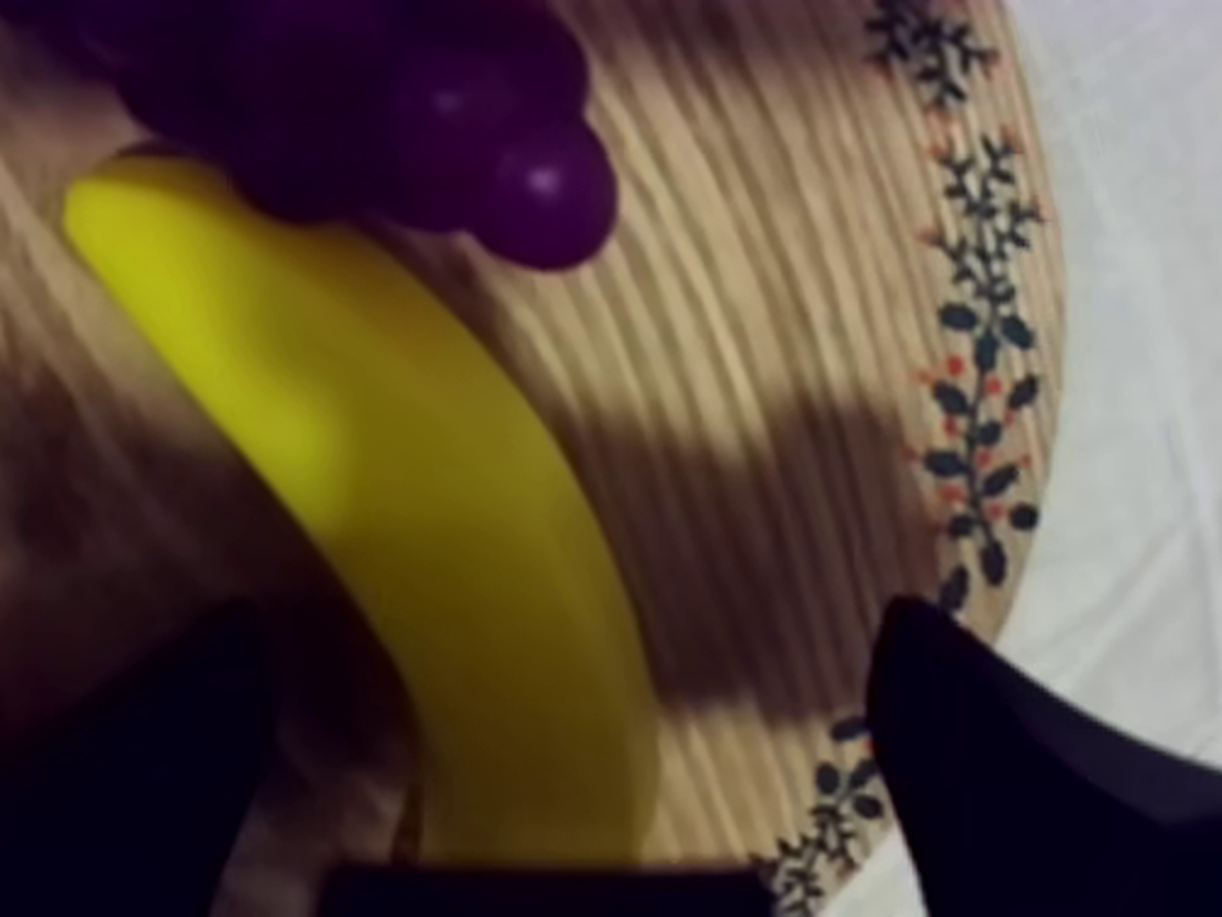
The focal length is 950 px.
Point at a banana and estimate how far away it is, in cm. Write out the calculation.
Location: (420, 488)
Endpoints: (316, 545), (538, 416)
Apparent size = √((538 − 316)² + (545 − 416)²) = 257 px
Physical size ≈ 2.9 cm
Distance = focal length × physical size ÷ apparent size = 950 × 2.9 ÷ 257 = 10.7 cm
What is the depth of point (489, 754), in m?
0.108
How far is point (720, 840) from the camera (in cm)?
15.5
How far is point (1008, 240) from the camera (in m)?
0.140
